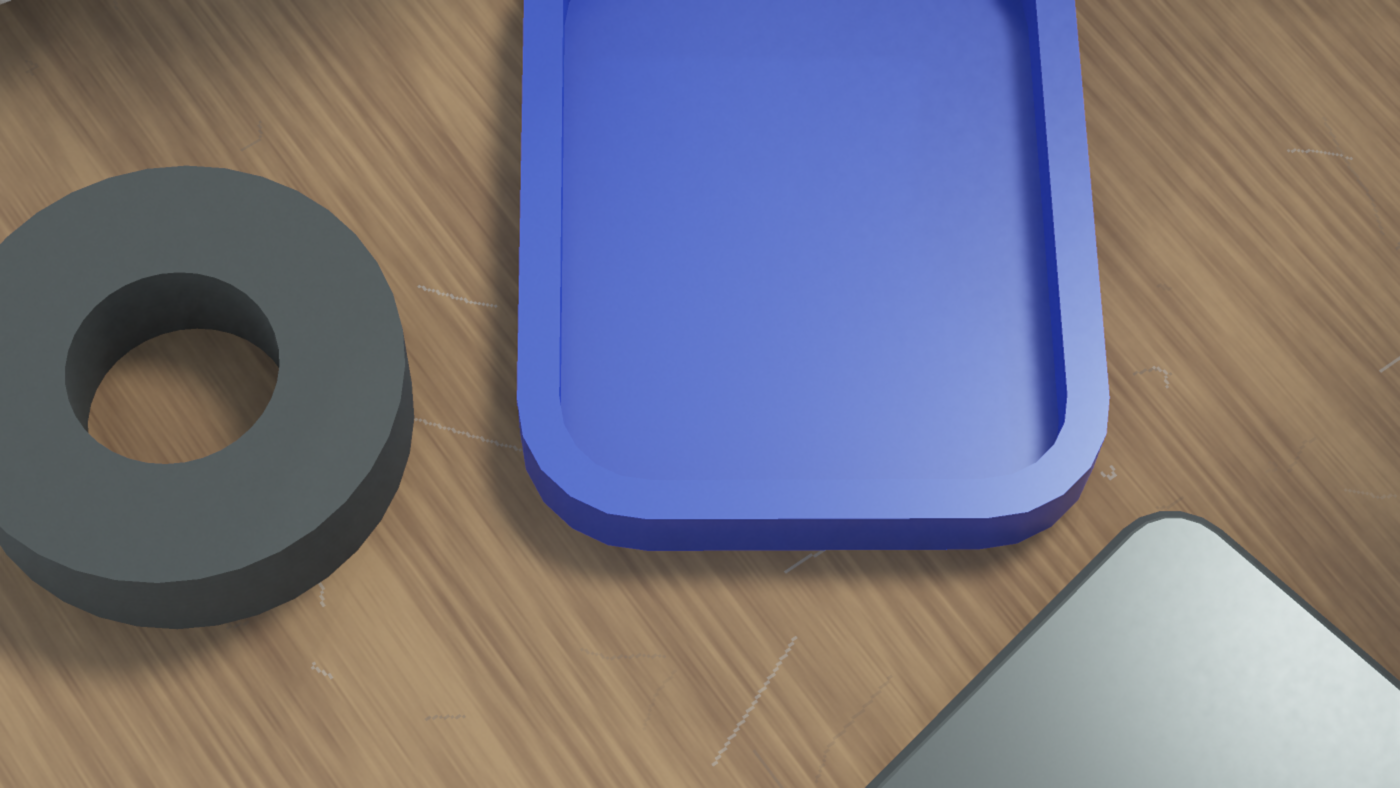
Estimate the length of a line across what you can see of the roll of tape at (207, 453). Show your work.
Real size: about 7.2 cm
Edges: (207, 167), (207, 626)
Size in pixels = 626 - 167 = 459 px
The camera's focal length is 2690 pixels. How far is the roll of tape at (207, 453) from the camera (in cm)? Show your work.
Depth = focal length * real size / size in pixels = 2690 * 7.2 / 459 = 42.2 cm
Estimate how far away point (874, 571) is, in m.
0.413
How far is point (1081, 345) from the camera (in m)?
0.416
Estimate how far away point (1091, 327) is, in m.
0.417
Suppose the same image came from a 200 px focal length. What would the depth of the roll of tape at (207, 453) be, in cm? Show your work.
Depth = focal length * real size / size in pixels = 200 * 7.2 / 459 = 3.1 cm
